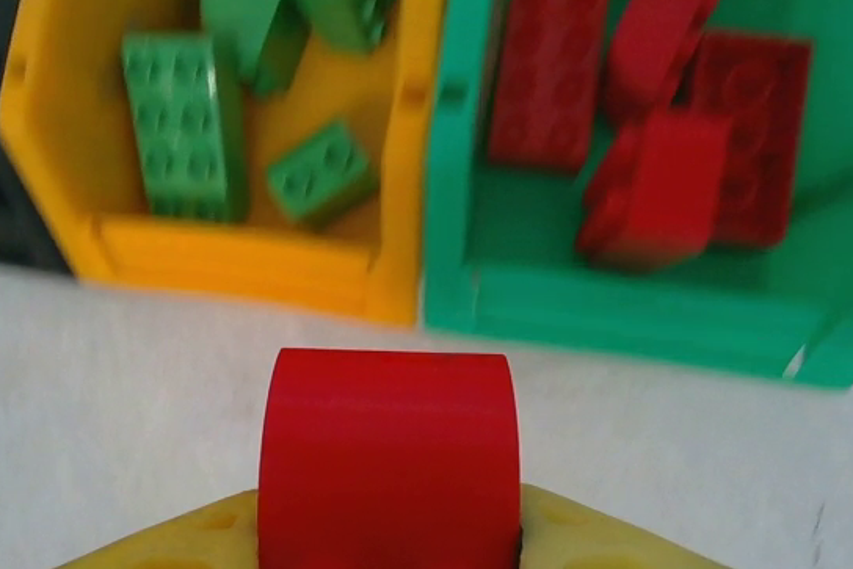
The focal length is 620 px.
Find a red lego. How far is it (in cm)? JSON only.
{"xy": [389, 471], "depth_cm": 7.3}
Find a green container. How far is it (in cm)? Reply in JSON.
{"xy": [791, 312], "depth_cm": 16.0}
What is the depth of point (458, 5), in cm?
15.0
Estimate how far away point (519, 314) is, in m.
0.179
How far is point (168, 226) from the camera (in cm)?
19.6
